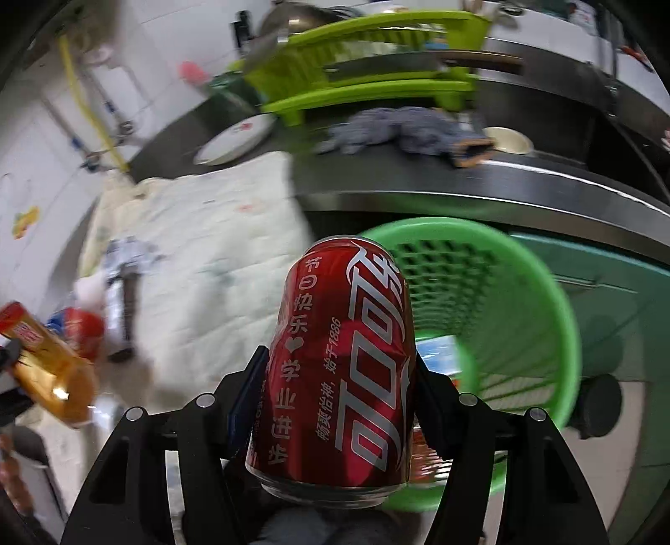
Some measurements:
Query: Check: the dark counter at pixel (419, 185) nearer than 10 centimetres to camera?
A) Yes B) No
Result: B)
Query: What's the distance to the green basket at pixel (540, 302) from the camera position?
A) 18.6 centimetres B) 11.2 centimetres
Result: A)
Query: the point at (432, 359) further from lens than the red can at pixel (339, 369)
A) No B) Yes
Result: B)
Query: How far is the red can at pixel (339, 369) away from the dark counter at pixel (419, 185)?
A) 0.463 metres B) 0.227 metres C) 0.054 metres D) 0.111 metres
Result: B)
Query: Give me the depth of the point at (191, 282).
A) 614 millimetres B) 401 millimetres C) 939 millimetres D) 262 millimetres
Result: D)
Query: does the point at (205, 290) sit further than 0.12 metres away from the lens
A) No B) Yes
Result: B)
